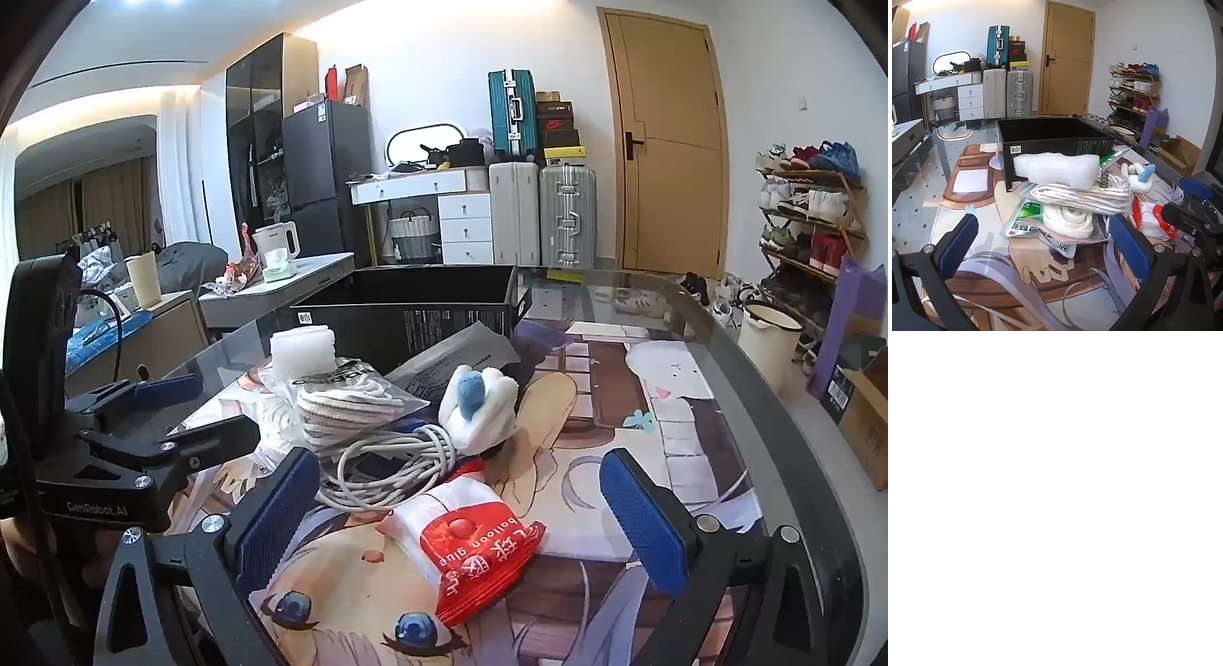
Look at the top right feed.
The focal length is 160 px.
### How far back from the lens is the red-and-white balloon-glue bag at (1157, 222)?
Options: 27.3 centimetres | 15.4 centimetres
15.4 centimetres

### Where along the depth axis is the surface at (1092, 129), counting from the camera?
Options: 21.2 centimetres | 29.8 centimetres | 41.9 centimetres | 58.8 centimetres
29.8 centimetres

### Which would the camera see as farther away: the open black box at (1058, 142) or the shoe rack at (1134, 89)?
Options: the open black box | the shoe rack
the shoe rack

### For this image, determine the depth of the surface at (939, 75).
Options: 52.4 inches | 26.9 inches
52.4 inches

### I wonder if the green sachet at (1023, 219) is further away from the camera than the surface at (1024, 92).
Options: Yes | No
No

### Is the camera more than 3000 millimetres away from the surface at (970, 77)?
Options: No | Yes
No

